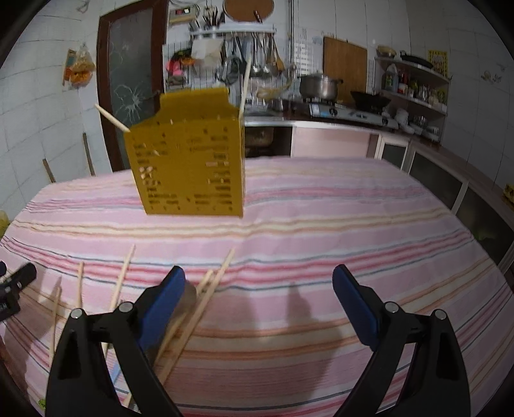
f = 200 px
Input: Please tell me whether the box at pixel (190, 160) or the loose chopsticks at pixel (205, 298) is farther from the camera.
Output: the box
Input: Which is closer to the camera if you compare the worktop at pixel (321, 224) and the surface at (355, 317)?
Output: the surface at (355, 317)
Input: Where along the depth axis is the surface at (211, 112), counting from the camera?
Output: 10.0 inches
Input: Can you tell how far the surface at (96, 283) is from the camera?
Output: 6.1 inches
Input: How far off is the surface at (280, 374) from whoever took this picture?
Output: 4.1 inches
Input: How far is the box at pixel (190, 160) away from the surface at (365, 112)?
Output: 47.8 inches
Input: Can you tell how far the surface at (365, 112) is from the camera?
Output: 39.2 inches
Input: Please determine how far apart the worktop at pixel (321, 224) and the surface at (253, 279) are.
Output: 4.6 inches
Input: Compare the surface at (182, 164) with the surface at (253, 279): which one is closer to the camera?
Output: the surface at (253, 279)
